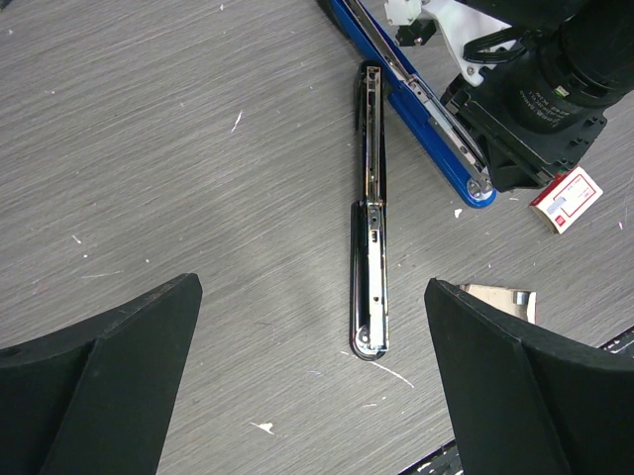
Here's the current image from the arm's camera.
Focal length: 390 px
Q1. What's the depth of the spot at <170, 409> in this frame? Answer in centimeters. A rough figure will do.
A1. Approximately 12 centimeters.

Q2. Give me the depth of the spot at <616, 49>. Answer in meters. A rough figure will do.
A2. Approximately 0.18 meters.

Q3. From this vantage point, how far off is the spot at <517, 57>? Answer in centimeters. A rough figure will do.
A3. Approximately 25 centimeters.

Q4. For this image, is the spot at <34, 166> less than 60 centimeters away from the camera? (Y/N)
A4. Y.

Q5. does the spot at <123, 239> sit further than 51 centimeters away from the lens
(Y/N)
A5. N.

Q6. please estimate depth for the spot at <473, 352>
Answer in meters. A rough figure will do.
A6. Approximately 0.10 meters.

